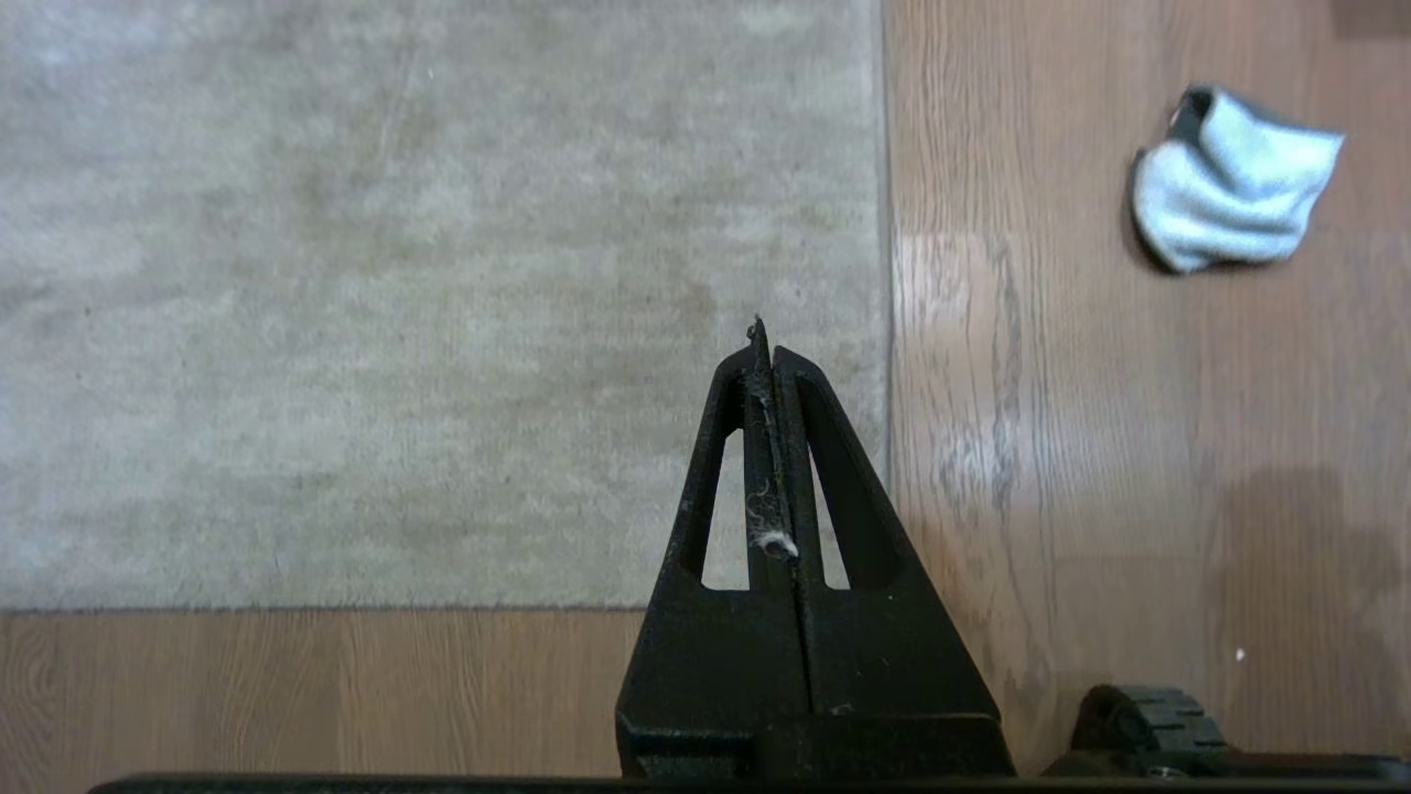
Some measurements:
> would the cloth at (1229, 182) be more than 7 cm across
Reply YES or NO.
YES
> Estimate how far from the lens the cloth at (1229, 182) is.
about 610 mm
